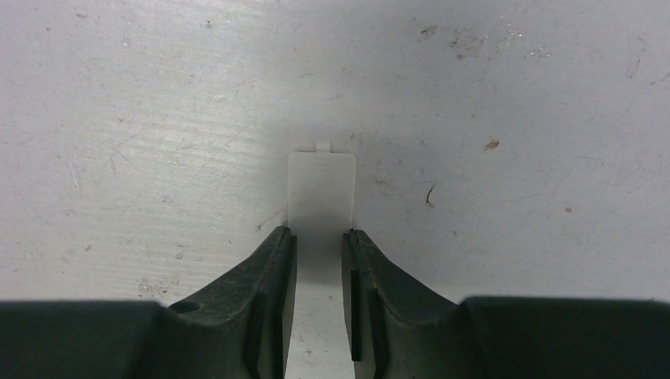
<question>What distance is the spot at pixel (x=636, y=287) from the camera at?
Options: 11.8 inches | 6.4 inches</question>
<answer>6.4 inches</answer>
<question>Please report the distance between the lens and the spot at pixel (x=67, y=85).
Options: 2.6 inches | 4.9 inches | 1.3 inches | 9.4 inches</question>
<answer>4.9 inches</answer>
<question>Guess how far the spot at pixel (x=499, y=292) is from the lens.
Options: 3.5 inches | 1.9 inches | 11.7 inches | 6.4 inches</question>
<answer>6.4 inches</answer>
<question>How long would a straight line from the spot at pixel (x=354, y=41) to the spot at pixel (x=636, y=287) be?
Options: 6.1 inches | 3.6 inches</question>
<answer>6.1 inches</answer>
